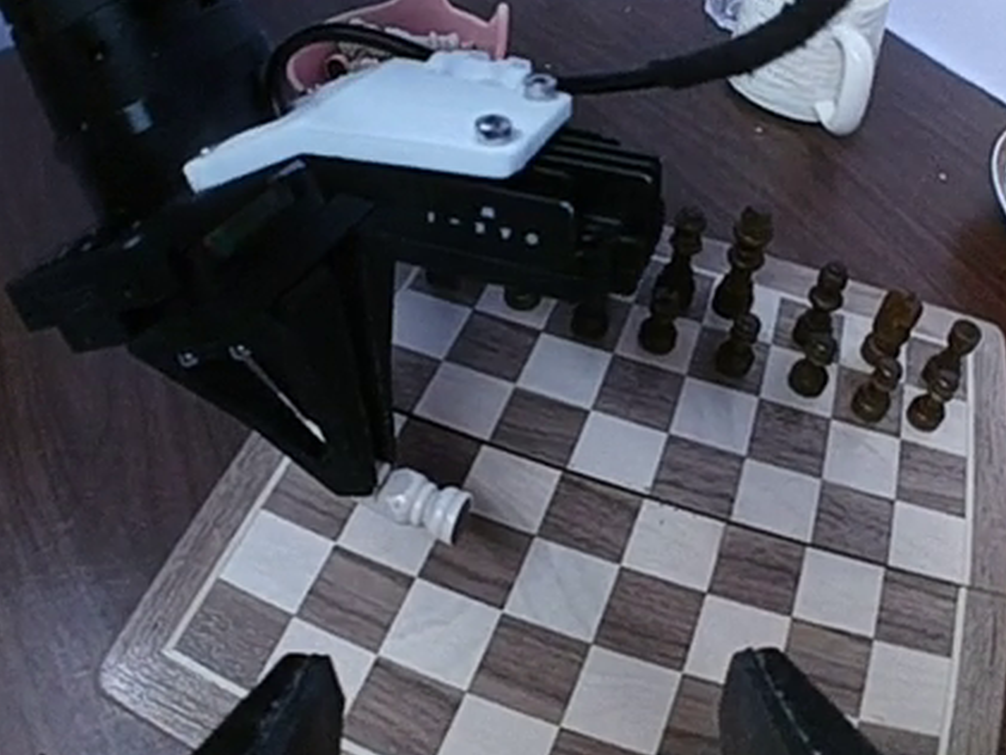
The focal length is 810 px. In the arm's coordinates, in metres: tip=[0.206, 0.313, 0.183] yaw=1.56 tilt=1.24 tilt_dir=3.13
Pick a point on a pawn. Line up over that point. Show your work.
Pawn: at (737, 352)
Where the gripper would land: below the picture
Offset right in the picture ≈ 0.084 m
Offset up in the picture ≈ 0.174 m
Picture right, in the arm's axes = (cos(yaw), sin(yaw)) = (cos(1.56), sin(1.56)) = (0.011, 1.000)
Picture up, in the arm's axes = (-sin(yaw), cos(yaw)) = (-1.000, 0.011)
Move = offset right × picture right + offset up × picture up = 0.084 × (0.011, 1.000) + 0.174 × (-1.000, 0.011) = (-0.173, 0.086) m
Target = tip + move = (0.206, 0.313) + (-0.173, 0.086) = (0.033, 0.399) m
Length of the move = √((-0.173)² + 0.086²) = 0.193 m
Lined up before moving (within 0.02 m)? 0.193 ≥ 0.02, so no
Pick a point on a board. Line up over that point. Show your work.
Board: at (679, 514)
Where the gripper would land: below the picture
Offset right in the picture ≈ 0.055 m
Offset up in the picture ≈ 0.109 m
Picture right, in the arm's axes = (cos(yaw), sin(yaw)) = (cos(1.56), sin(1.56)) = (0.011, 1.000)
Picture up, in the arm's axes = (-sin(yaw), cos(yaw)) = (-1.000, 0.011)
Move = offset right × picture right + offset up × picture up = 0.055 × (0.011, 1.000) + 0.109 × (-1.000, 0.011) = (-0.108, 0.056) m
Target = tip + move = (0.206, 0.313) + (-0.108, 0.056) = (0.098, 0.369) m
Length of the move = √((-0.108)² + 0.056²) = 0.122 m
Lined up before moving (within 0.02 m)? 0.122 ≥ 0.02, so no
